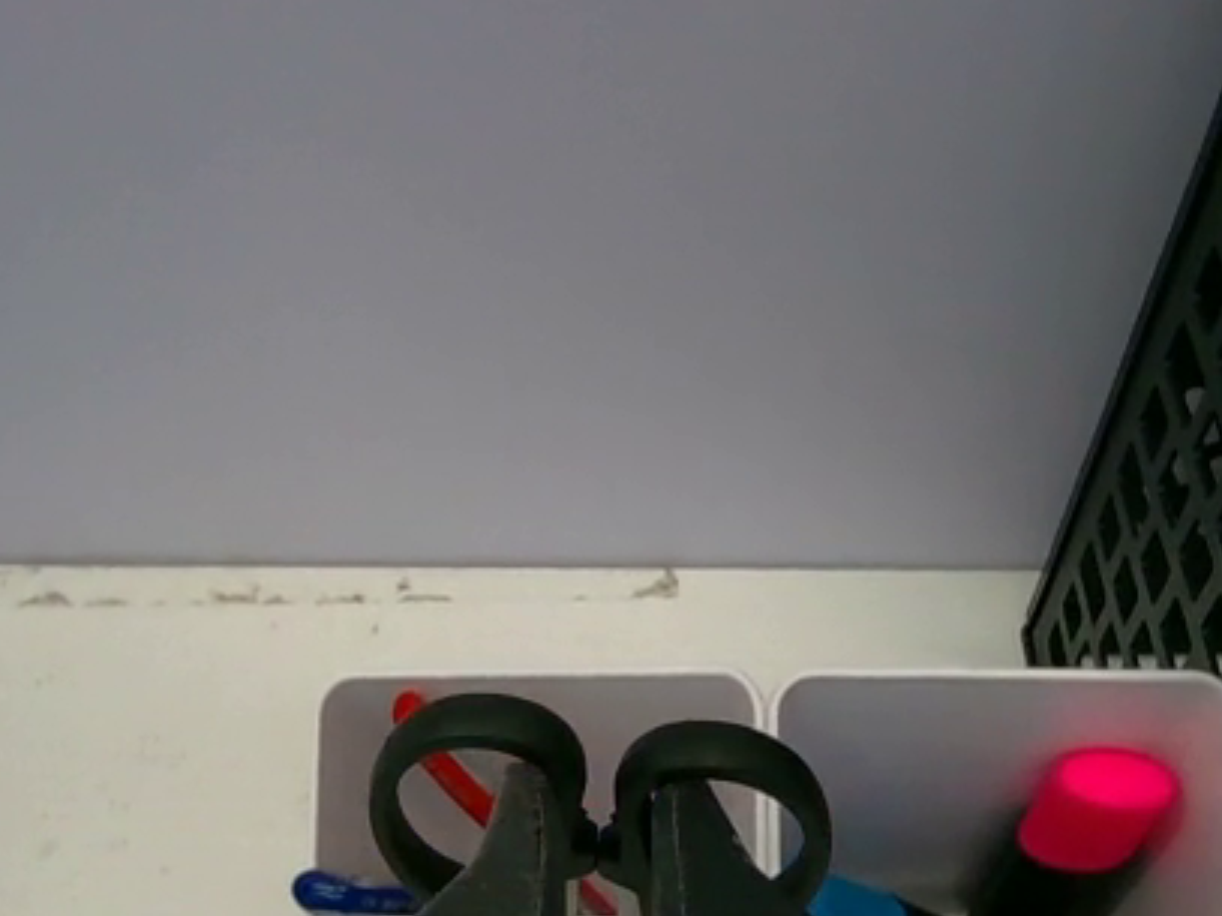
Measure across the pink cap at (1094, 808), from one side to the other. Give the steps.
Physical size ≈ 2.6 cm
Edges: (1042, 781), (1148, 837)
Size in the image = √((1148 − 1042)² + (837 − 781)²) = 120 px
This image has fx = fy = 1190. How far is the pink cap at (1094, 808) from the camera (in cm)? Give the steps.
Depth = focal length × physical size / size in the image = 1190 × 2.6 / 120 = 25.8 cm
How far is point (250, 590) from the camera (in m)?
0.438
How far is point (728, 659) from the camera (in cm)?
40.8
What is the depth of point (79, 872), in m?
0.380
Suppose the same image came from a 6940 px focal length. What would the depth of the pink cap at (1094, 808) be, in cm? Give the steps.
Depth = focal length × physical size / size in the image = 6940 × 2.6 / 120 = 150.4 cm
